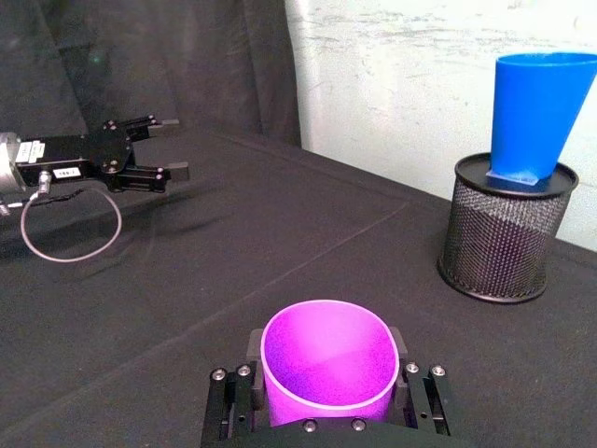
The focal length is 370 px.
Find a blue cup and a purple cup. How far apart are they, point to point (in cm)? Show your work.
Blue cup: pixel (542, 88), depth ≈ 23.4 cm
Purple cup: pixel (330, 361), depth ≈ 16.9 cm
Offset in the image plane ≈ 20.7 cm
Depth offset = 23.4 − 16.9 = 6.5 cm
Distance = √(offset in the image plane² + depth offset²) = √(20.7² + 6.5²) = 21.7 cm
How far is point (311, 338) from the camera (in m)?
0.17
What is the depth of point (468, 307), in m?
0.29
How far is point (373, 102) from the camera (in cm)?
84.1
